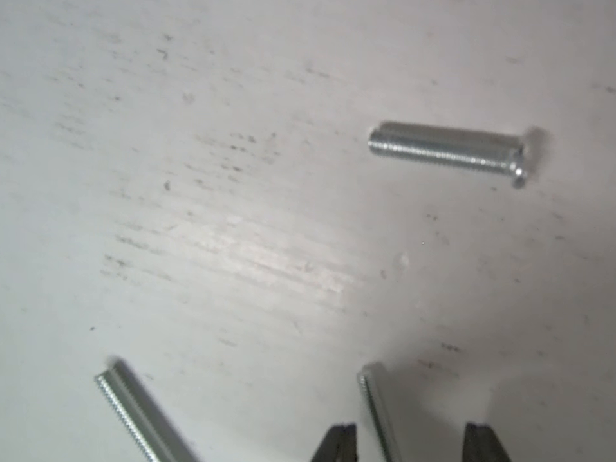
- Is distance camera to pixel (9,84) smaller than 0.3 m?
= yes
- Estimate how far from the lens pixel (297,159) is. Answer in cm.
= 10.1
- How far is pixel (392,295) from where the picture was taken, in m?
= 0.101
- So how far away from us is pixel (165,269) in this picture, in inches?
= 4.7
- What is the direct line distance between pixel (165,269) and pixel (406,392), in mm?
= 66
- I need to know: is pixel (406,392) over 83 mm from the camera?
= yes
